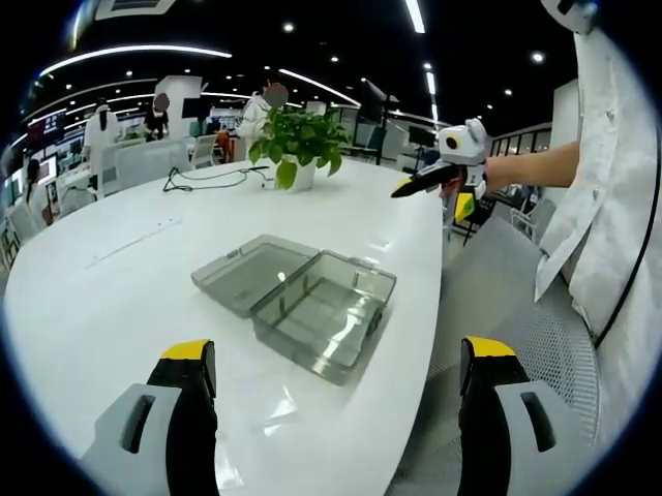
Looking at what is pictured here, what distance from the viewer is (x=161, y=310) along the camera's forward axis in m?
0.212

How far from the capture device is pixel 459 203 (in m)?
0.263

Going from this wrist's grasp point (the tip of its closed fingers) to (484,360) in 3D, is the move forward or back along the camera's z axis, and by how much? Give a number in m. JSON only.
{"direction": "back", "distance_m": 0.044}

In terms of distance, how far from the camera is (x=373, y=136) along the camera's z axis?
195.0 cm

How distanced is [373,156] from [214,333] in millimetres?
2141

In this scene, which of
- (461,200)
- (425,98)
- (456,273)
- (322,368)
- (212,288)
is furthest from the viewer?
(425,98)

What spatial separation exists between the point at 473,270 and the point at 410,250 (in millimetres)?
166

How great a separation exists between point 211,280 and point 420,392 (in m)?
0.282

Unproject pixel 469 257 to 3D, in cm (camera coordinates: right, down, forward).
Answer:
(24.7, 2.0, 35.1)

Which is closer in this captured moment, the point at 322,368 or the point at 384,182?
the point at 322,368

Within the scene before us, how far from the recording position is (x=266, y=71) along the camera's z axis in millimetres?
3598

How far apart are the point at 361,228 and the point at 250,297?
0.348 m

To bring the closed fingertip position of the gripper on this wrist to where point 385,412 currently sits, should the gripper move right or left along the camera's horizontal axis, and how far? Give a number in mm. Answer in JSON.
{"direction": "right", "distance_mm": 44}

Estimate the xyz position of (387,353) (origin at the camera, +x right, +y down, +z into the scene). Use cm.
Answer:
(6.0, 12.5, 22.8)

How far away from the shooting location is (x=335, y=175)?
3.611 ft

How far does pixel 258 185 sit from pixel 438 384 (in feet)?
2.593

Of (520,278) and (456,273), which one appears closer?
(520,278)

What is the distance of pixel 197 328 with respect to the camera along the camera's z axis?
209 mm

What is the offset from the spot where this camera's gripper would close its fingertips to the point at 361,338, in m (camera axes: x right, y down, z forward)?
(0.027, 0.051, 0.128)

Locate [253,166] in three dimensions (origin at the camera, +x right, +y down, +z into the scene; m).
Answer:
(-0.435, -0.426, 1.047)

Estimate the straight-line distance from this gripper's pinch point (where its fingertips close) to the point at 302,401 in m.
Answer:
0.105

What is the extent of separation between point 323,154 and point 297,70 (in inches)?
189.54

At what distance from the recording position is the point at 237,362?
0.614 feet

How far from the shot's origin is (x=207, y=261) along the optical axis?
0.322 meters

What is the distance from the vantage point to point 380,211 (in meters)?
0.677

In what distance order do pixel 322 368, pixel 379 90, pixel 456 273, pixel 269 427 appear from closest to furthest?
1. pixel 269 427
2. pixel 322 368
3. pixel 456 273
4. pixel 379 90

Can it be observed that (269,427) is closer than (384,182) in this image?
Yes
